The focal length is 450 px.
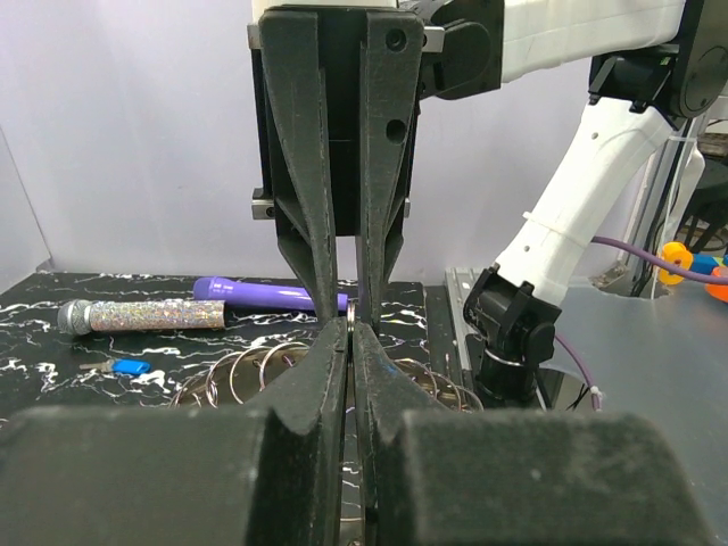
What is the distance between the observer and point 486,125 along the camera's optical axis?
0.653 m

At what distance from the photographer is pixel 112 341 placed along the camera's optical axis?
61.9 centimetres

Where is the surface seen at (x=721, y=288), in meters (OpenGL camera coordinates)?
(0.559, -0.018, -0.672)

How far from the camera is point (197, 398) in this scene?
507mm

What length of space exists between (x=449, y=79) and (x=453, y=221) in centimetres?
48.8

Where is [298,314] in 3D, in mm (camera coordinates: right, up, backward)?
(-86, -57, -672)

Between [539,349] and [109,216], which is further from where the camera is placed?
[109,216]

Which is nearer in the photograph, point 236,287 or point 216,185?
point 236,287

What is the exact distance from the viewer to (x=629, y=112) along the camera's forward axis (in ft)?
1.268

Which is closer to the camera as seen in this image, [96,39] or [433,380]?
[433,380]

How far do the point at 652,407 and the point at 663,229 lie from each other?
0.308 meters

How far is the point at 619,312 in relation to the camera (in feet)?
2.202

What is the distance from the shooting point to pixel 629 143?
38.9 cm

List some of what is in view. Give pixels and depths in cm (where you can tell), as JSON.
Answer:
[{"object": "glittery tube", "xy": [142, 315], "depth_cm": 62.1}, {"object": "purple marker pen", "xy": [264, 294], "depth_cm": 67.0}, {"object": "blue-headed key", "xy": [131, 367], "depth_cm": 56.5}, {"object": "thin metal keyring", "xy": [352, 312]}]

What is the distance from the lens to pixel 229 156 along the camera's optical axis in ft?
2.304

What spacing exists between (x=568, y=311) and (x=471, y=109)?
0.335m

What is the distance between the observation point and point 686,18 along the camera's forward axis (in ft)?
1.125

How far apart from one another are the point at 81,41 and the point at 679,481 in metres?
0.830
